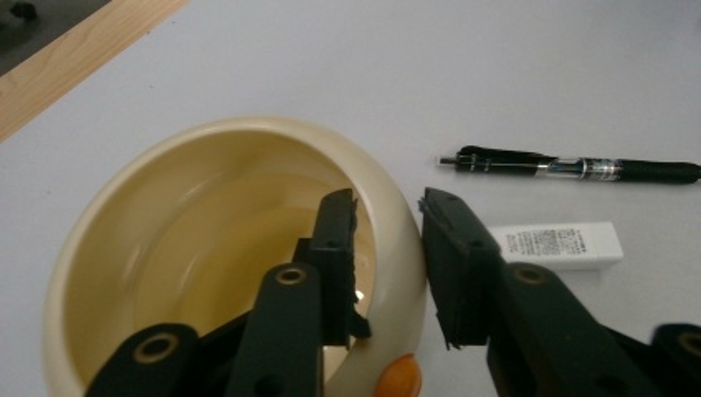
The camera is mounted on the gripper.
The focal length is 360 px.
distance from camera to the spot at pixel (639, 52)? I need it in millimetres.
234 mm
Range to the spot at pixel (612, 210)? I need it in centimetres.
18.9 cm
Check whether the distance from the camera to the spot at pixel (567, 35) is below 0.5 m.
yes
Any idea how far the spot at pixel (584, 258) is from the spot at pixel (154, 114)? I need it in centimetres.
26.5 cm
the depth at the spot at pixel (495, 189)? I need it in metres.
0.199 m
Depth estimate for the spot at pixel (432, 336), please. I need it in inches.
6.7 in
